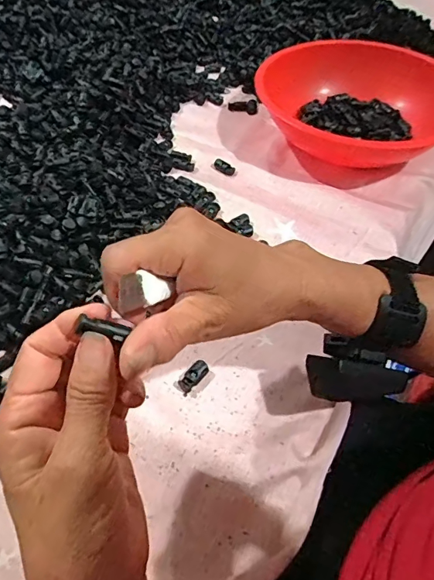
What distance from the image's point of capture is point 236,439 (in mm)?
344

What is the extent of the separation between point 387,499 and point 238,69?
0.59 meters

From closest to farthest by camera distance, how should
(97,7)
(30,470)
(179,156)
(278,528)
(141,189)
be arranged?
(30,470), (278,528), (141,189), (179,156), (97,7)

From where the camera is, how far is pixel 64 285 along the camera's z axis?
1.280 feet

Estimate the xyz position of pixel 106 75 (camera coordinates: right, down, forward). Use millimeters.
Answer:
(-143, -278, 533)

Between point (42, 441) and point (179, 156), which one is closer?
point (42, 441)

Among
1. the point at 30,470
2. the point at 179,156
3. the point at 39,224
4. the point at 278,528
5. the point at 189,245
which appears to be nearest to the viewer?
the point at 30,470

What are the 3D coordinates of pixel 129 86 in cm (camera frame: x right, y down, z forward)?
(-11.5, -26.7, 54.3)

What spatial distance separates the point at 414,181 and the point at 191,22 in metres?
0.46

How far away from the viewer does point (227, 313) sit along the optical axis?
245 mm

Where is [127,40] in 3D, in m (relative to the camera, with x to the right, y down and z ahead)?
(-0.132, -0.366, 0.601)

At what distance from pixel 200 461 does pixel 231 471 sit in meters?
0.02

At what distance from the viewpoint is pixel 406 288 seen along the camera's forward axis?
306mm

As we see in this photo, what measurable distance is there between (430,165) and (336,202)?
0.494ft

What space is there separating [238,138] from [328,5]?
0.933 ft

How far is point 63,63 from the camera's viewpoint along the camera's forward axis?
22.69 inches

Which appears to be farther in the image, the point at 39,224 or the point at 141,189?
the point at 141,189

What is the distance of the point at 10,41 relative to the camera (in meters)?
0.62

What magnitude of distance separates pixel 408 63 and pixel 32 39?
53.5 centimetres

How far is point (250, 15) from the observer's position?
2.335 feet

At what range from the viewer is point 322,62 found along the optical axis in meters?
0.57

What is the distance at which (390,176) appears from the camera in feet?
1.71

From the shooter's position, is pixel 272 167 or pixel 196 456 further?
pixel 272 167
